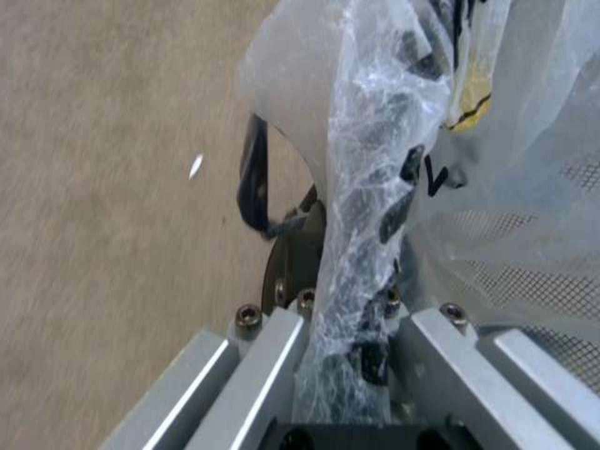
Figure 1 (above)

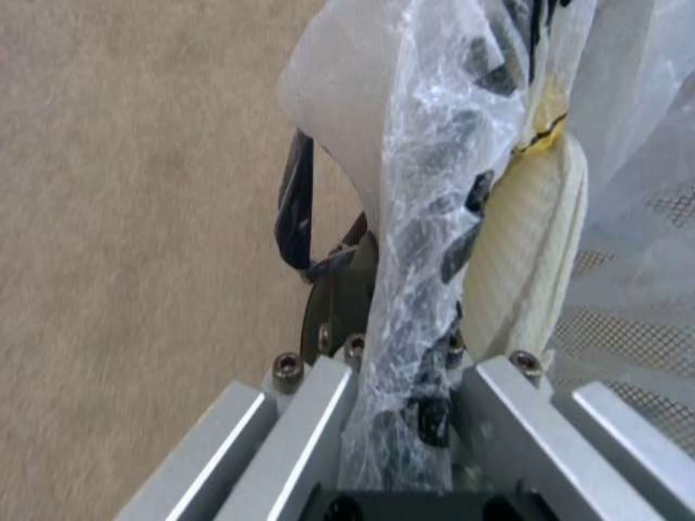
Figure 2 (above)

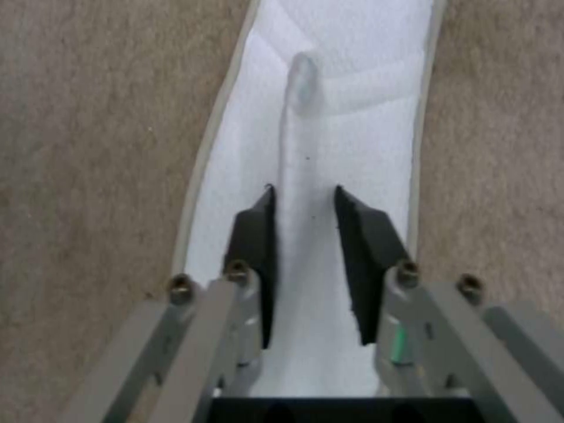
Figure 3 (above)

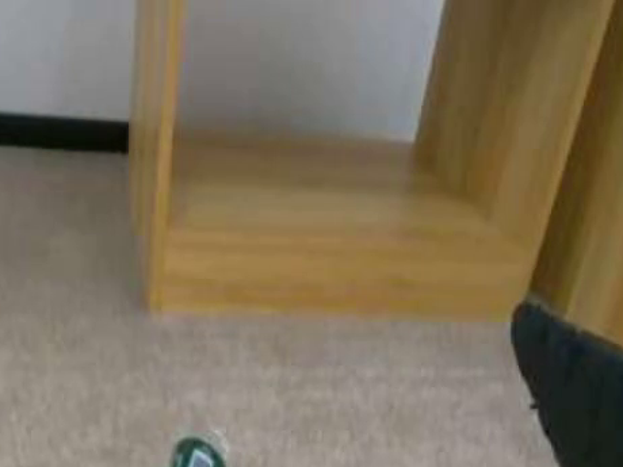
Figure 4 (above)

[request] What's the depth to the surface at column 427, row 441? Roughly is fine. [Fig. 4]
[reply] That's 77 centimetres.
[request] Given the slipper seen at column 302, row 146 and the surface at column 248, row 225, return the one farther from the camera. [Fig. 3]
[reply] The slipper seen at column 302, row 146, by depth.
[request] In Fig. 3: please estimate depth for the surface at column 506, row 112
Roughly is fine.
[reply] It's about 13 centimetres away.
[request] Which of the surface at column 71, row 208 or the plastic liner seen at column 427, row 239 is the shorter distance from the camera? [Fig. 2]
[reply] The plastic liner seen at column 427, row 239 is in front.
